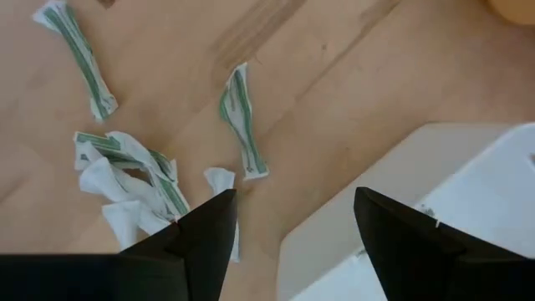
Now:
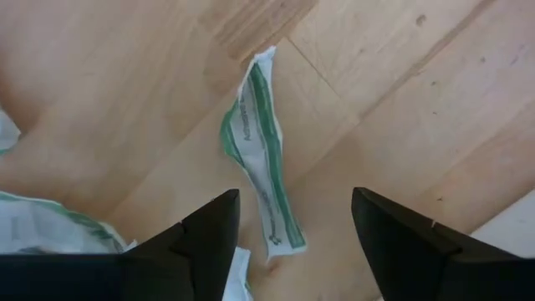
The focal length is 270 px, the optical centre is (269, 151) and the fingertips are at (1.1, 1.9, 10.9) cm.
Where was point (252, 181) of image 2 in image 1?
[236, 134]
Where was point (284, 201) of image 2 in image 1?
[253, 145]
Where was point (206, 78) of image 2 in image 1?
[211, 79]
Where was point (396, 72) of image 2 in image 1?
[313, 75]
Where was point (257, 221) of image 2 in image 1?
[239, 157]
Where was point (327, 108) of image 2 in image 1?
[277, 94]
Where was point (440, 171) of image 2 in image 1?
[344, 132]
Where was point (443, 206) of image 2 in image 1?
[350, 153]
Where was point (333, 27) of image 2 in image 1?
[277, 52]
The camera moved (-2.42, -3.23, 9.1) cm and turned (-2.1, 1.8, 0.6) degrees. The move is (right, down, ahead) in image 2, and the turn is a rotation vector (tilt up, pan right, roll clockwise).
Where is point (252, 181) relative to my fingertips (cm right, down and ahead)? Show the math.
Same point in image 1: (236, 134)
Lens distortion: small
Without the rotation = (236, 134) rotated by (2.1, -1.8, -0.6) degrees = (227, 124)
Parallax in y = 124 - 181 = -57 px
Pixels from centre = 124 - 151 = -27 px
Depth = (focal length * move down - pixels from centre * move ahead) / parallax = (270 * (-3.23) - (-27) * 9.1) / (-57) = (-872.1 - (-245.7)) / (-57) = -626.4 / (-57) = 11.0 cm
Right of the camera = (x - centre x) * depth / focal length = (252 - 269) * 11.0 / 270 = -0.7 cm
Down from the camera = (y - centre y) * depth / focal length = (181 - 151) * 11.0 / 270 = 1.2 cm
Offset = (right, down, depth) - fingertips = (-0.7, 1.2, 11.0) - (1.1, 1.9, 10.9) = (-1.8, -0.7, 0.1) cm
Between the fingers? yes
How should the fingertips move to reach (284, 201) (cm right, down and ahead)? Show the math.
Same point in image 1: (253, 145)
Lens distortion: small
Without the rotation = (253, 145) rotated by (2.1, -1.8, -0.6) degrees = (244, 135)
Parallax in y = 135 - 201 = -66 px
Pixels from centre = 135 - 151 = -16 px
Depth = (focal length * move down - pixels from centre * move ahead) / parallax = (270 * (-3.23) - (-16) * 9.1) / (-66) = (-872.1 - (-145.6)) / (-66) = -726.5 / (-66) = 11.0 cm
Right of the camera = (x - centre x) * depth / focal length = (284 - 269) * 11.0 / 270 = 0.6 cm
Down from the camera = (y - centre y) * depth / focal length = (201 - 151) * 11.0 / 270 = 2.0 cm
Offset = (right, down, depth) - fingertips = (0.6, 2.0, 11.0) - (1.1, 1.9, 10.9) = (-0.5, 0.1, 0.1) cm
Between the fingers? yes
